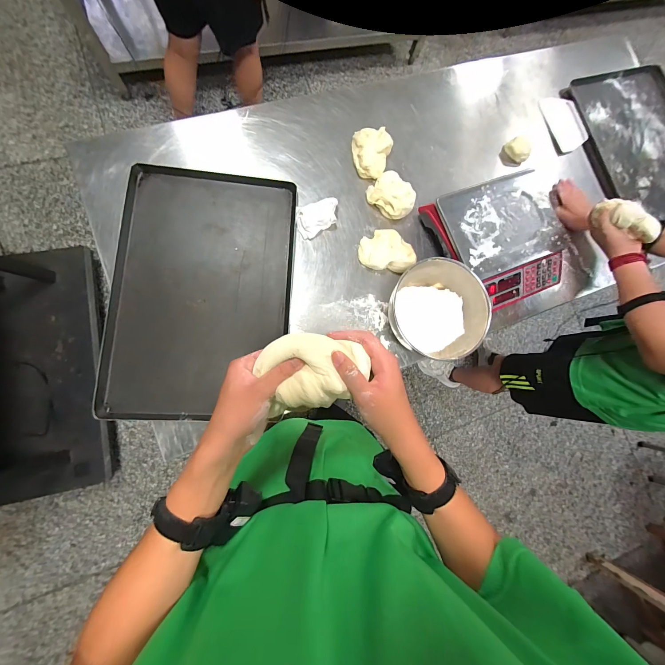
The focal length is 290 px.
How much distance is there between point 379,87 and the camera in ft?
2.63

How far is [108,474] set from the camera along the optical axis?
3.762ft

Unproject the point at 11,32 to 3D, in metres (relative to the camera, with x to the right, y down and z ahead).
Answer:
(-1.560, -1.459, 1.387)

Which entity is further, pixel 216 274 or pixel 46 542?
pixel 46 542

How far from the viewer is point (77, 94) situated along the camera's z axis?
1.42 metres

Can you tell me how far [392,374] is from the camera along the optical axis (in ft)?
1.06

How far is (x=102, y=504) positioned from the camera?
122.8 centimetres

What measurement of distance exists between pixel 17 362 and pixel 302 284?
3.988 ft

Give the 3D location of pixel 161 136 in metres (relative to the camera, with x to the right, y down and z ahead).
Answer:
(-0.420, -0.483, 0.702)

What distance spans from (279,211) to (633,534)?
2.26 meters

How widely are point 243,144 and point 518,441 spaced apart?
176.7cm

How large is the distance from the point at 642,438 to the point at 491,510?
3.084ft

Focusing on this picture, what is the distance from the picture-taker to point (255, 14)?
1025 mm

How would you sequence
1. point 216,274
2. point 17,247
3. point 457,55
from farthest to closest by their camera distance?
point 457,55, point 17,247, point 216,274

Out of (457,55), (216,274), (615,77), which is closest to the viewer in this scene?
(216,274)

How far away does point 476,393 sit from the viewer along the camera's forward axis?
1493 millimetres

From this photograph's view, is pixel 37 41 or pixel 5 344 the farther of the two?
pixel 37 41

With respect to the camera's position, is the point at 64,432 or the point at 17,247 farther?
the point at 17,247

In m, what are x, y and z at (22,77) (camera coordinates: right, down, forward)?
(-1.497, -1.233, 1.378)

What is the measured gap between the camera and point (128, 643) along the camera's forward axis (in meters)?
0.26

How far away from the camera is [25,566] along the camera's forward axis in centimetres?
110.9

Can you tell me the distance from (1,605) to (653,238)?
2.35m

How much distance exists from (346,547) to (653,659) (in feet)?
6.91
